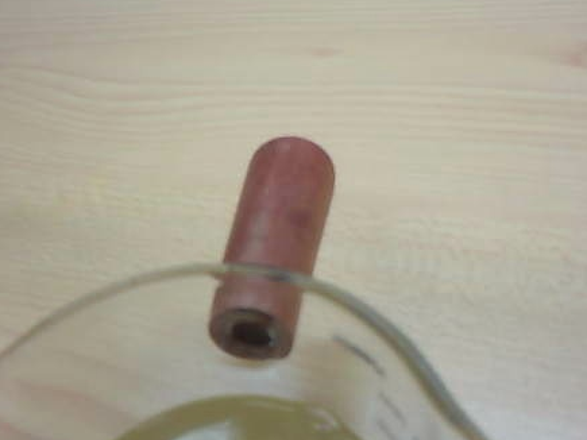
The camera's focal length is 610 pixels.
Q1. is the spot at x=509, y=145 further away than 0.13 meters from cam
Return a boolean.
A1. True

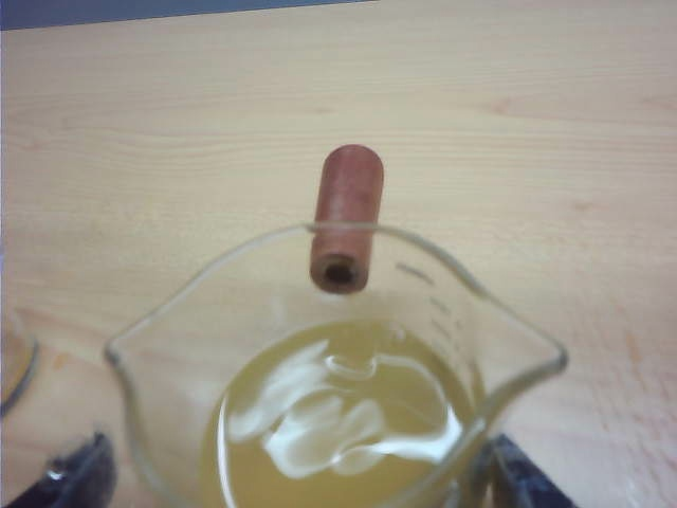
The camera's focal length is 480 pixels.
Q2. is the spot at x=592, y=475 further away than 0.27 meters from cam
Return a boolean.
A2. False

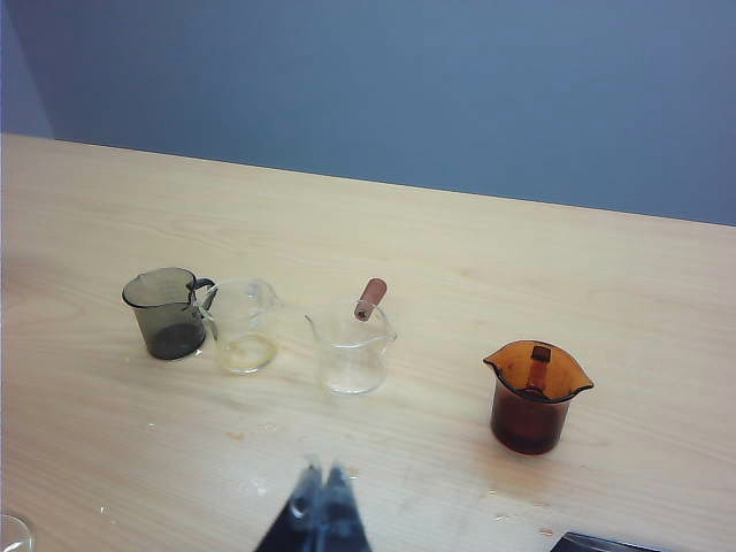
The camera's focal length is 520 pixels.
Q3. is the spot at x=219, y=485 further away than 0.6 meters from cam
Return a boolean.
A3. False

